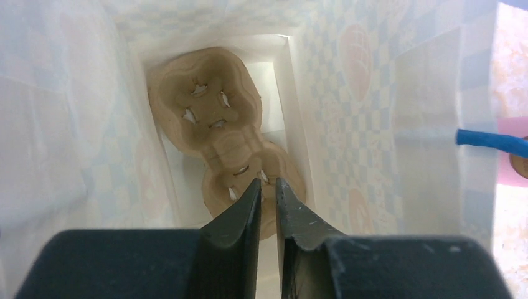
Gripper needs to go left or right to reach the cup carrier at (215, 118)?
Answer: I'm going with left.
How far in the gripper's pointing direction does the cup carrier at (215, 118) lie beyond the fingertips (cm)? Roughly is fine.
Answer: Something like 14 cm.
